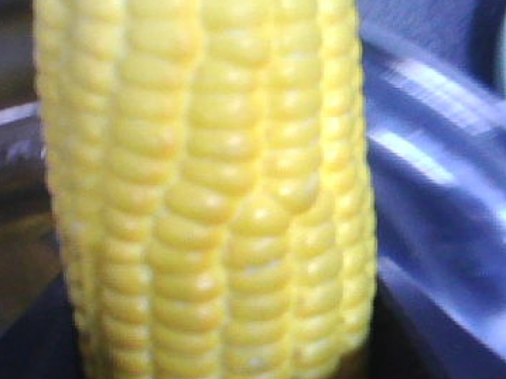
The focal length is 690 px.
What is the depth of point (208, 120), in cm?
7.8
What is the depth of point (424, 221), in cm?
16.9
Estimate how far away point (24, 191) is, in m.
0.16
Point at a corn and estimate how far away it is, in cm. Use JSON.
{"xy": [201, 81], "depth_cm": 7.7}
